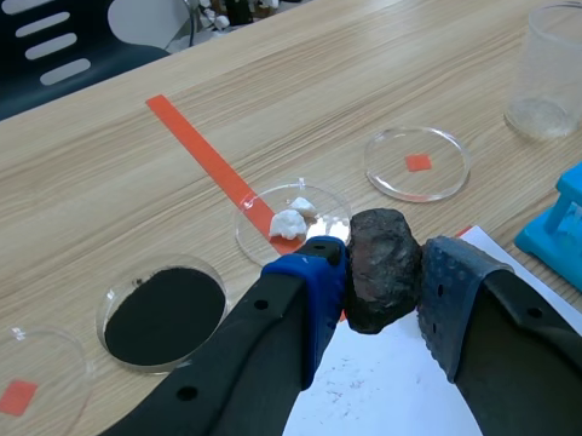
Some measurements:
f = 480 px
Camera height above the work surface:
284 mm.
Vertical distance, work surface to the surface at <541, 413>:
191 mm.
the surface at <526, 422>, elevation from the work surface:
185 mm.
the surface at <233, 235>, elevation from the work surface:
0 mm.
